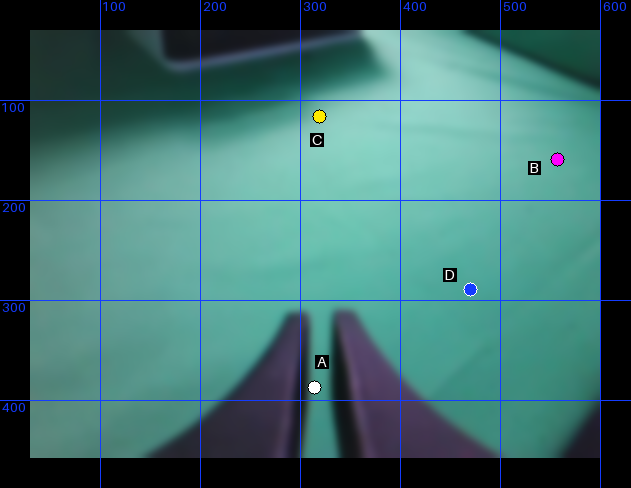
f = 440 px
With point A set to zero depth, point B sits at 0.241 m.
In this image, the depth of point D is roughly 0.360 m.
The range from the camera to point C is 0.524 m.
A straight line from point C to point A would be 0.337 m long.
